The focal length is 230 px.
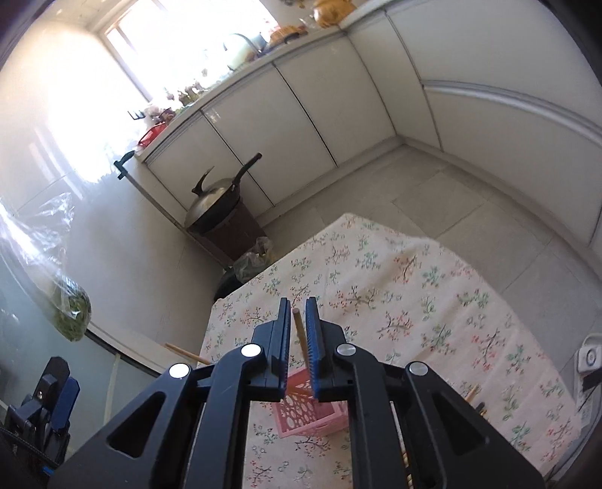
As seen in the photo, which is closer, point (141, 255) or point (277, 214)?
point (141, 255)

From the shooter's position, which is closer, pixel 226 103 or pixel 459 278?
pixel 459 278

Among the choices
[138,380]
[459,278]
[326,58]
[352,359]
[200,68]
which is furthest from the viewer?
[200,68]

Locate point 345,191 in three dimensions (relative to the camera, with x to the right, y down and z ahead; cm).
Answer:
(24.7, -29.3, 115.1)

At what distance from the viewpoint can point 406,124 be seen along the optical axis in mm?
944

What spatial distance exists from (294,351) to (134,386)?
37.2 centimetres

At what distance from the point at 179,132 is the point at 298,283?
3.143 feet

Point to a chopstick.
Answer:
[300,336]

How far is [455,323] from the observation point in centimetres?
26.0

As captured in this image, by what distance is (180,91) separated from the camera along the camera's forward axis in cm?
121.3

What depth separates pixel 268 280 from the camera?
1.754 feet

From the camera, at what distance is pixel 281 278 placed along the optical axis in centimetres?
51.6

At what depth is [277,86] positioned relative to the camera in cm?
88.4

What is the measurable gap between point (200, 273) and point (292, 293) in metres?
0.693

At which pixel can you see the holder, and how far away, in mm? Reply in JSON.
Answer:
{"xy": [308, 415], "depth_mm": 244}

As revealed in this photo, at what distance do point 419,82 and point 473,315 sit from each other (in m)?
0.845

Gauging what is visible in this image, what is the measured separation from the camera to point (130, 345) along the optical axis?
39.0 cm

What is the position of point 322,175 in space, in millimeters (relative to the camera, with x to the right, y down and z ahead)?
(136, -395, 1205)

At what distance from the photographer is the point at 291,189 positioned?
121.9 cm
